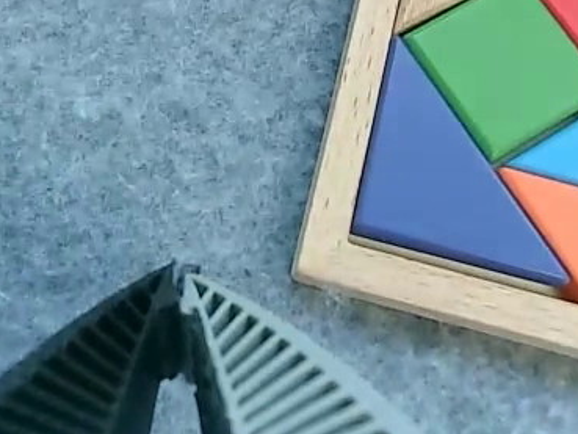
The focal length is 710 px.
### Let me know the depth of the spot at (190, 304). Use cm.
roughly 11.8 centimeters

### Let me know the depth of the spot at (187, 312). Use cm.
roughly 11.7 centimeters

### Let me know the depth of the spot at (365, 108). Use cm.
roughly 16.0 centimeters

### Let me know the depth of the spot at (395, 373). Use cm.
roughly 15.6 centimeters

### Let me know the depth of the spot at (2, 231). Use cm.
roughly 15.0 centimeters

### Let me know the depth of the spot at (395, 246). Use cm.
roughly 15.5 centimeters

